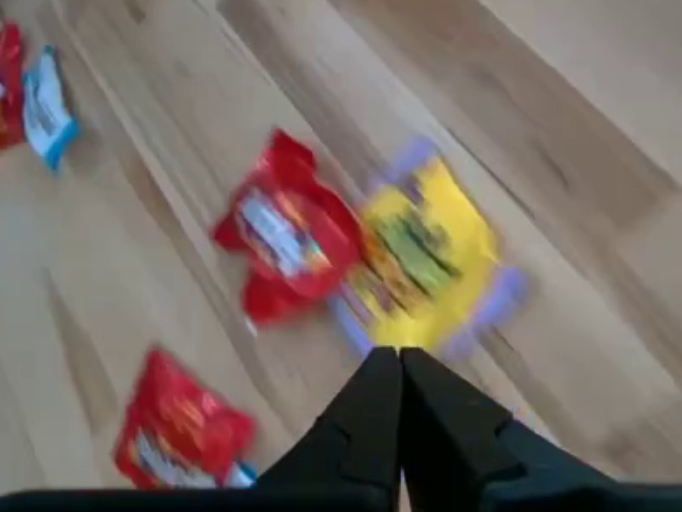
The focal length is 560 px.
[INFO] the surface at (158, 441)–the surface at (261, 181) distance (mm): 141
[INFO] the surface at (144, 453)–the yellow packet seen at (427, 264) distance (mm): 182
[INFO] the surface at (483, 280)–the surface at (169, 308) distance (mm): 173
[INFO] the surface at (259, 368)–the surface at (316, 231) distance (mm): 76
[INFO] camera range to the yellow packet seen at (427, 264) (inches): 8.6
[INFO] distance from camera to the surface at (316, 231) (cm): 23.7
